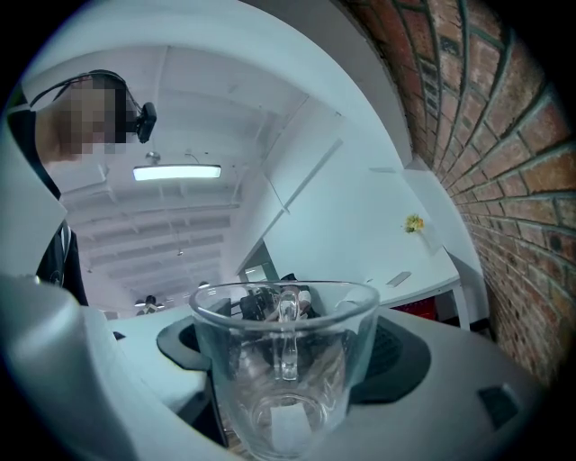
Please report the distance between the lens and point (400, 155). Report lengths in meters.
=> 0.60 metres
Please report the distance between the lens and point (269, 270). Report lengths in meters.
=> 3.71 metres
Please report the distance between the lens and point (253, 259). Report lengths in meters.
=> 4.03 metres
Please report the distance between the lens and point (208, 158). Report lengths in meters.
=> 2.01 metres
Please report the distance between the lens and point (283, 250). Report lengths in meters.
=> 2.29 metres
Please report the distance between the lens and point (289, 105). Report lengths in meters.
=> 1.59 metres
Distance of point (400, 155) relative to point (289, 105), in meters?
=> 1.84 metres
